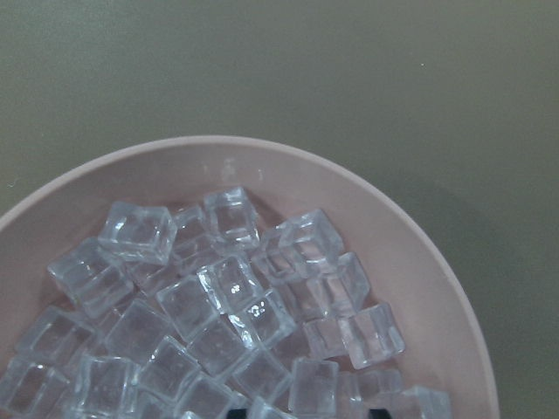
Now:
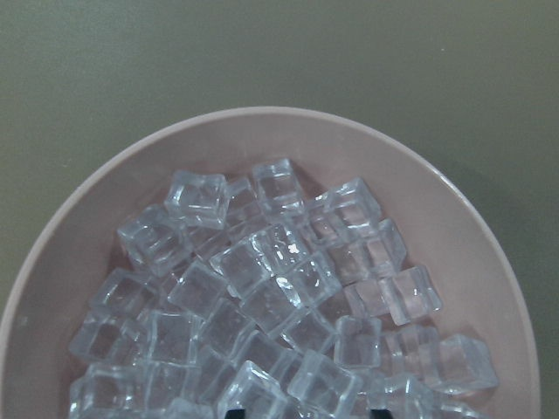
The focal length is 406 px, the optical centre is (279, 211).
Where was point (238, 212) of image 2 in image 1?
[189, 243]
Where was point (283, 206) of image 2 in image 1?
[236, 238]
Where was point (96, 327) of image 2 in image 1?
[21, 374]
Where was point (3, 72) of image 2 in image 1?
out of view
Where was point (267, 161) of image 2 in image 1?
[221, 189]
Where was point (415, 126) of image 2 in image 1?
[390, 145]
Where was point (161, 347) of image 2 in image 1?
[94, 395]
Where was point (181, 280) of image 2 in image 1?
[120, 319]
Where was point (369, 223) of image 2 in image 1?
[326, 259]
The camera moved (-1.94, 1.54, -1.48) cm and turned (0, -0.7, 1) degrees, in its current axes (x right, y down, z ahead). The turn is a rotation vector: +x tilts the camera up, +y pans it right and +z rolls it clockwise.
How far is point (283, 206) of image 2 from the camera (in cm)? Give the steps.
In image 1: (236, 238)
Lens distortion: small
Corrected for the turn = (236, 238) rotated by (0, 0.7, -1) degrees = (241, 239)
Disparity in x = 241 - 283 = -42 px
Pixels from centre = 241 - 279 = -38 px
Depth = (focal length × move right - pixels from centre × move ahead) / disparity = (406 × (-1.94) - (-38) × (-1.48)) / (-42) = (-787.64 - 56.24) / (-42) = -843.88 / (-42) = 20.1 cm
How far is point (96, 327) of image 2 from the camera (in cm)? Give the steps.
In image 1: (21, 374)
Lens distortion: small
Corrected for the turn = (21, 374) rotated by (0, 0.7, -1) degrees = (31, 377)
Disparity in x = 31 - 96 = -65 px
Pixels from centre = 31 - 279 = -248 px
Depth = (focal length × move right - pixels from centre × move ahead) / disparity = (406 × (-1.94) - (-248) × (-1.48)) / (-65) = (-787.64 - 367.04) / (-65) = -1154.68 / (-65) = 17.8 cm
